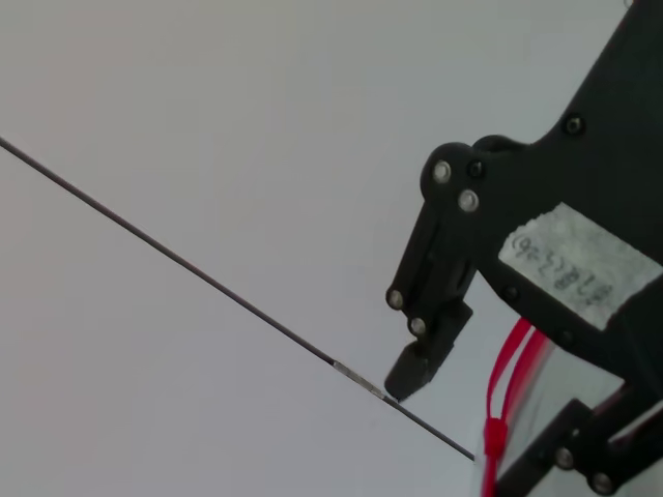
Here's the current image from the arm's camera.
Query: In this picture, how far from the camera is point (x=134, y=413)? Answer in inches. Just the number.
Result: 13.6
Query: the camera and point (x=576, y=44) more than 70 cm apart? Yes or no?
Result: No
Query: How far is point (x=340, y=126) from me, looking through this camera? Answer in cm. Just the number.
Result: 38.8
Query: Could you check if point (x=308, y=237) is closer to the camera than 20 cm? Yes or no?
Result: No
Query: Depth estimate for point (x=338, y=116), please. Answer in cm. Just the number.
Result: 38.7
